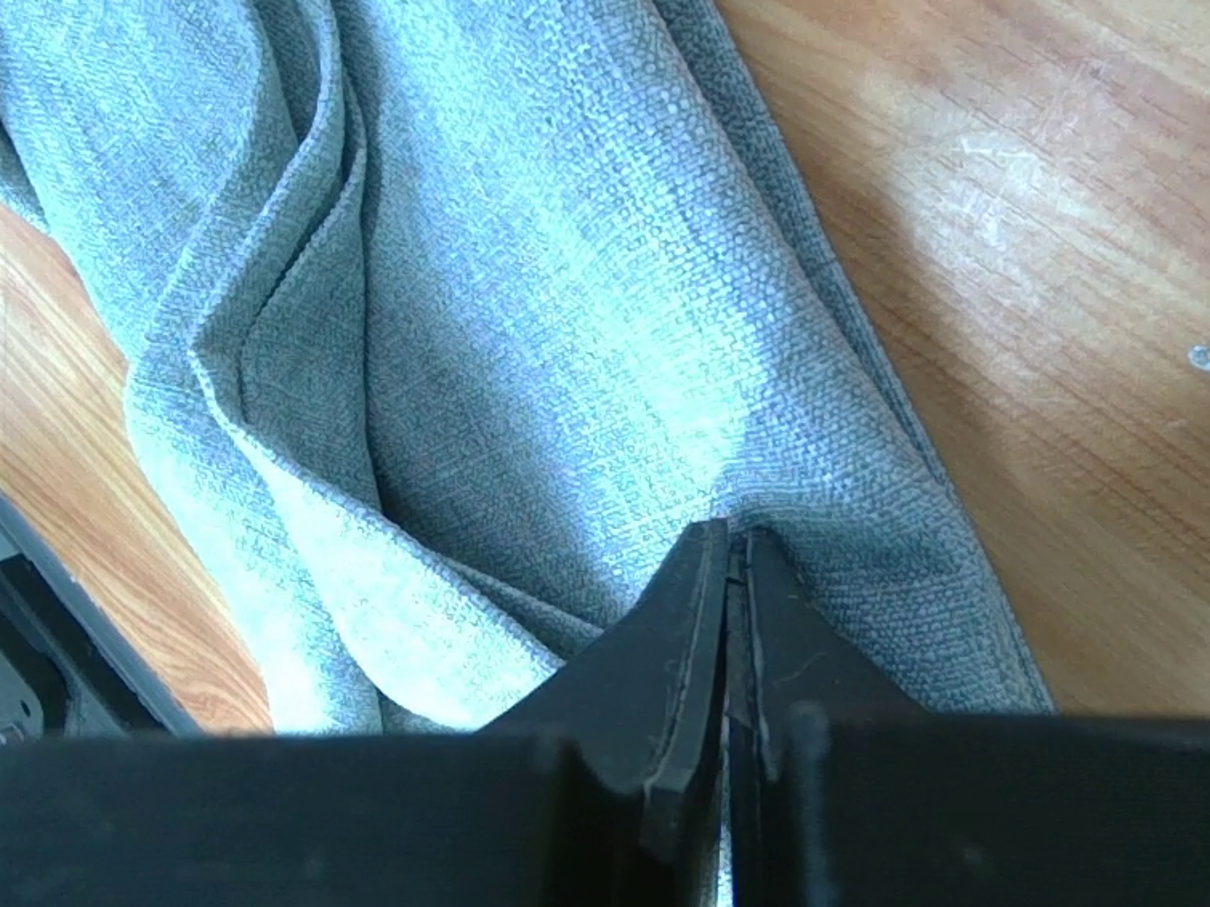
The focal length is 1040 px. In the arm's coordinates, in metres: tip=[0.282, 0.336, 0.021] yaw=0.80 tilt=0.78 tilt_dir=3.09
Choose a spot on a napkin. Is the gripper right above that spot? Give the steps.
Napkin: pixel (486, 244)
Where the gripper would land: (749, 533)
Gap right in the image ~ -0.040 m
Gap up in the image ~ 0.042 m
Image right, in the arm's axes = (cos(yaw), sin(yaw)) = (cos(0.80), sin(0.80)) = (0.697, 0.717)
Image up, in the arm's axes = (-sin(yaw), cos(yaw)) = (-0.717, 0.697)
Move = gap right * image right + gap up * image up = -0.040 * (0.697, 0.717) + 0.042 * (-0.717, 0.697) = (-0.058, 0.001) m
New position = tip + move = (0.282, 0.336) + (-0.058, 0.001) = (0.224, 0.337) m
Distance to move = sqrt((-0.058)**2 + 0.001**2) = 0.058 m
Lined up (within 0.02 m)? 0.058 >= 0.02, so no
